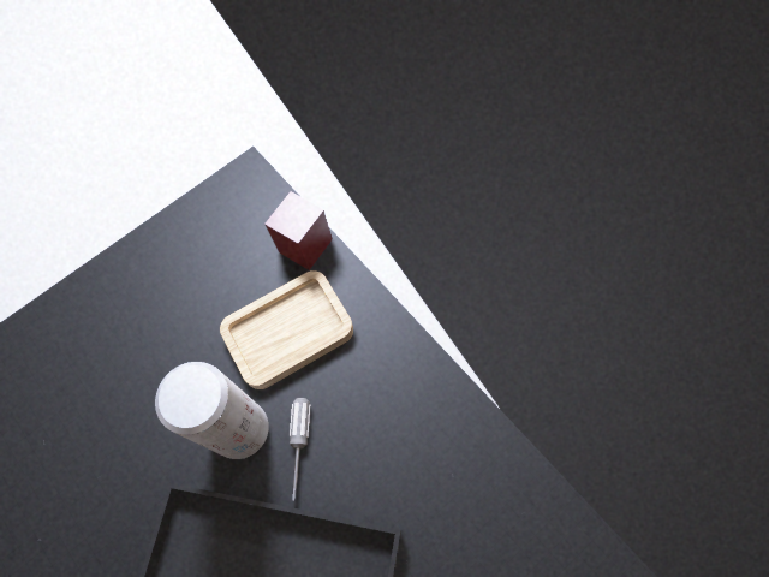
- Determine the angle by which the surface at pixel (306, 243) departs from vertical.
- ~1 degree
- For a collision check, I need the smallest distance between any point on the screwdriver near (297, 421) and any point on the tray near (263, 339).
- ~3 centimetres
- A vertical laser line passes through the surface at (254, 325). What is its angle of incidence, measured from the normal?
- ~0 degrees
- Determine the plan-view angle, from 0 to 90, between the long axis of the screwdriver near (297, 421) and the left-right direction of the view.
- ~89 degrees
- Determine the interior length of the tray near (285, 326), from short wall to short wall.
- ~10 centimetres
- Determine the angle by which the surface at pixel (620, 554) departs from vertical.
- ~90 degrees
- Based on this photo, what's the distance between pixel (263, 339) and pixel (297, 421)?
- ~9 centimetres
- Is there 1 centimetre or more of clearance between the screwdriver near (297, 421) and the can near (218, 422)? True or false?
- true
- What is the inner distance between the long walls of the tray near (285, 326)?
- ~6 centimetres
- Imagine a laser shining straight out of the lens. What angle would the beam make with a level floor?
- ~67 degrees
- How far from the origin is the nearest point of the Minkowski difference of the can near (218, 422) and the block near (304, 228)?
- ~14 centimetres
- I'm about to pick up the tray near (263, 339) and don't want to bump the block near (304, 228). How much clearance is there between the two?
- ~1 centimetre
